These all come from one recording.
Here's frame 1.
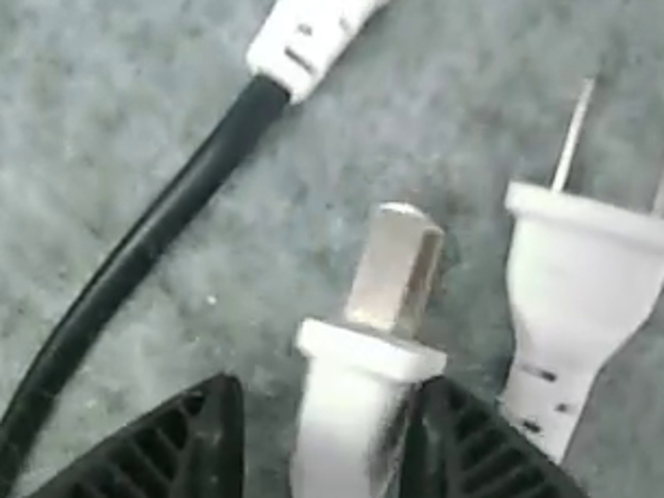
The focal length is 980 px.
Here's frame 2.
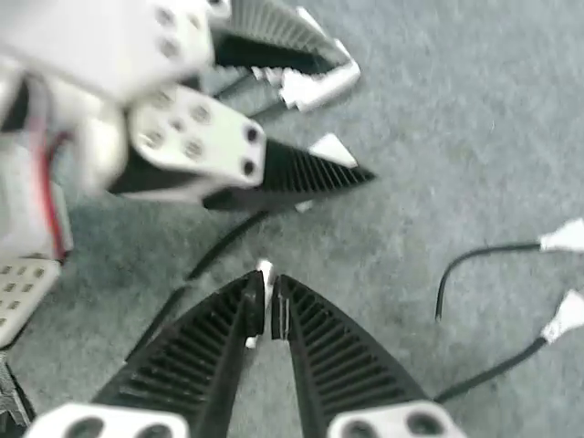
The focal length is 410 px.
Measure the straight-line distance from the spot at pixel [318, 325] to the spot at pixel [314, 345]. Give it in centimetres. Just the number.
0.8

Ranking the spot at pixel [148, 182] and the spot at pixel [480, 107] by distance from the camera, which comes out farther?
spot at pixel [480, 107]

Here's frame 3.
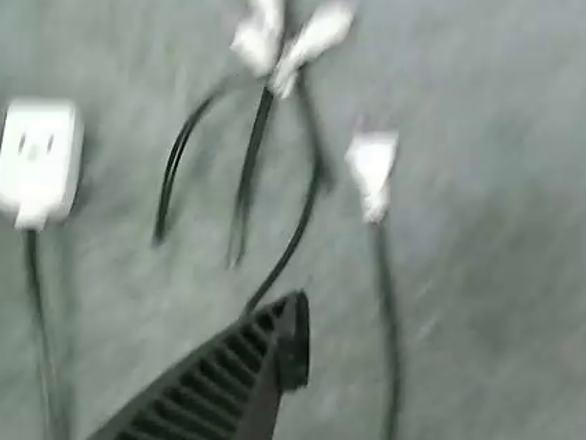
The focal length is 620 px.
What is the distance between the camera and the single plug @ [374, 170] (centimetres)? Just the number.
31.5

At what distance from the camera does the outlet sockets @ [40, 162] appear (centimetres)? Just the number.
28.7

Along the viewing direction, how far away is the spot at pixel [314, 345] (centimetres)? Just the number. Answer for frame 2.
10.1

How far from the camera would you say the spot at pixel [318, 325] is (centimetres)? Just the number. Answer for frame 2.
10.8

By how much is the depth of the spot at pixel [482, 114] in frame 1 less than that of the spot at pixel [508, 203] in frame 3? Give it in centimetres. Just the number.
16.6

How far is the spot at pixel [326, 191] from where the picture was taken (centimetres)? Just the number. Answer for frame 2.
14.9

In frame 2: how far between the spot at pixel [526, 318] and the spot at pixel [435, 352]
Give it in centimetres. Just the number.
7.5

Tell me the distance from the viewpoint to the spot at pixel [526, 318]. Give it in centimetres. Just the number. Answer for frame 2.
29.4

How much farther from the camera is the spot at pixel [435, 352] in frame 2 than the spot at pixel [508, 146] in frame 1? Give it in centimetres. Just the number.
12.7

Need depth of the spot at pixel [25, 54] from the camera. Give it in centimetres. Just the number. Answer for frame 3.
32.3

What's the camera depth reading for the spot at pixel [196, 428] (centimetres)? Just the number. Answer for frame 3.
9.2

